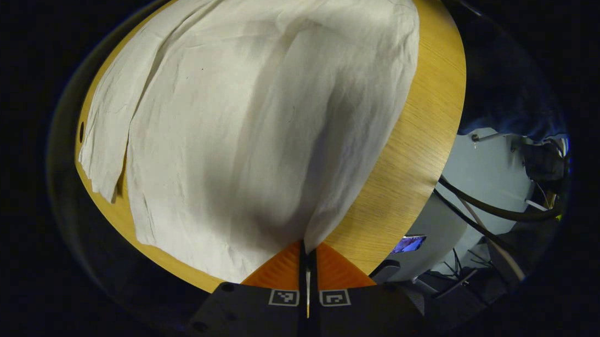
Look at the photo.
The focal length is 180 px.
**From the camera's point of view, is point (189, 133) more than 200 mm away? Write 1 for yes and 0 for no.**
0

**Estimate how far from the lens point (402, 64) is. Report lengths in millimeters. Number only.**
97

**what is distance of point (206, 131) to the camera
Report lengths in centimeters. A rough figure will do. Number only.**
12

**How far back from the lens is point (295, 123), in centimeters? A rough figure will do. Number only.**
12

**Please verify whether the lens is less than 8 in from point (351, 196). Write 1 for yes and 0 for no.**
1

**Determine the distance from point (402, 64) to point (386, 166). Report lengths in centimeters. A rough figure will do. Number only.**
10

